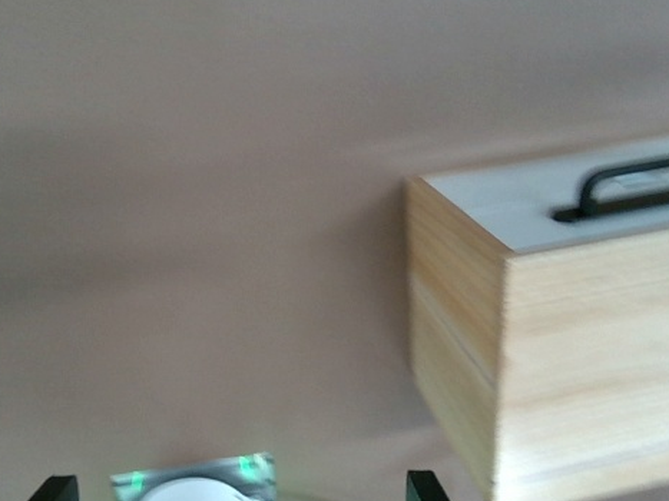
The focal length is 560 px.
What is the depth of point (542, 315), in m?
0.394
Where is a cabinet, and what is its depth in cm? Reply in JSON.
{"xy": [592, 354], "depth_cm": 41.3}
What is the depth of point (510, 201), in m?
0.467
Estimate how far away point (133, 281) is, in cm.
56.2
